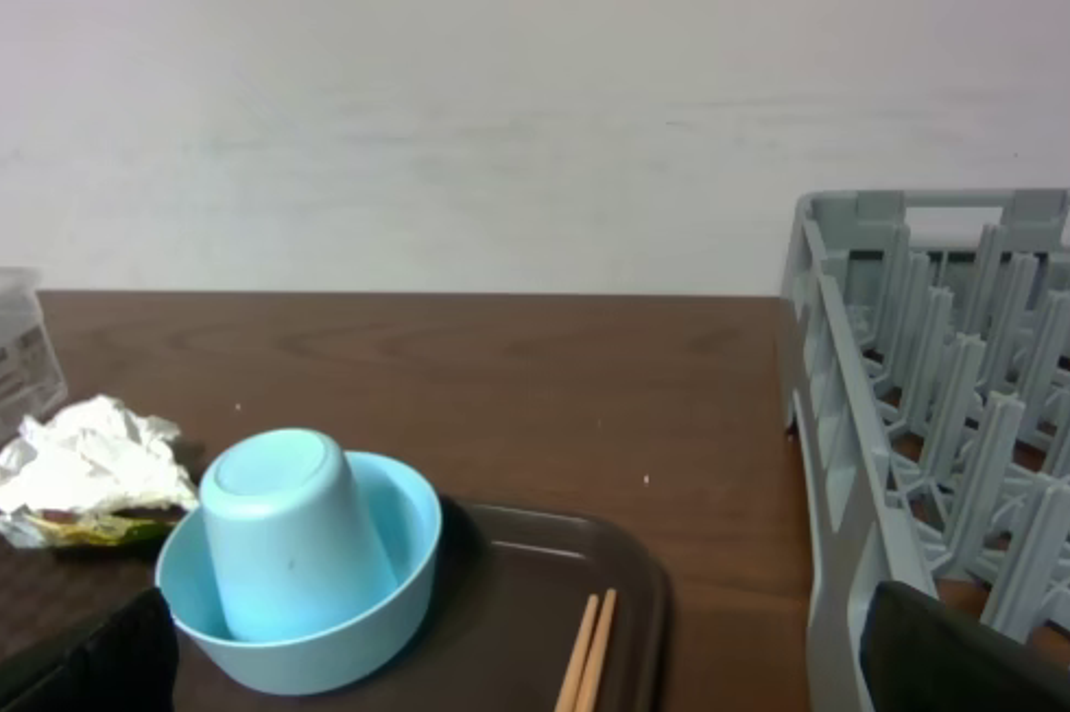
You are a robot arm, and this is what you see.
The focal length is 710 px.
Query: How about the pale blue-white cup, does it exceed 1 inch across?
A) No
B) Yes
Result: B) Yes
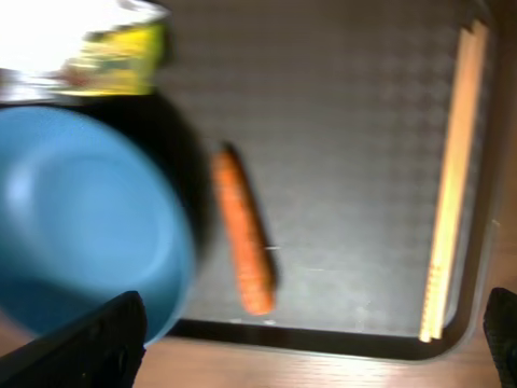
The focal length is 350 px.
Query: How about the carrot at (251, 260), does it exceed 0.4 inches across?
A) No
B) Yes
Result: B) Yes
